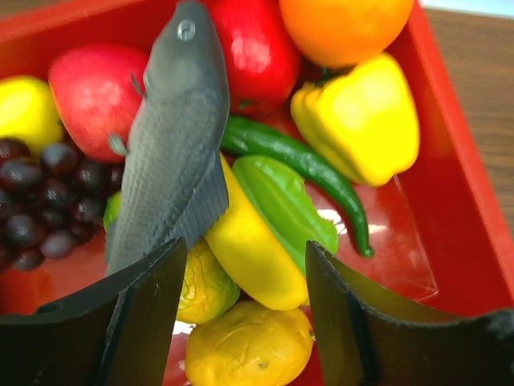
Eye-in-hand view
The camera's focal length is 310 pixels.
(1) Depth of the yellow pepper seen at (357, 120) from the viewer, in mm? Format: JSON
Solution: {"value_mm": 201}
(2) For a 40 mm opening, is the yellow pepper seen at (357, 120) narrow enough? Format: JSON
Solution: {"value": false}
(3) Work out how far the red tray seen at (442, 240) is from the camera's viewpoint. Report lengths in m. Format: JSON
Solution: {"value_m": 0.236}
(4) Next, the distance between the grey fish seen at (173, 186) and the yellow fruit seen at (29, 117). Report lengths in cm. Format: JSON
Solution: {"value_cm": 11.8}
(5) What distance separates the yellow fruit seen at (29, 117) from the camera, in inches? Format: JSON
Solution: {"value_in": 7.9}
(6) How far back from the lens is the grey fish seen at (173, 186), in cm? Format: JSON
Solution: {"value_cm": 16.9}
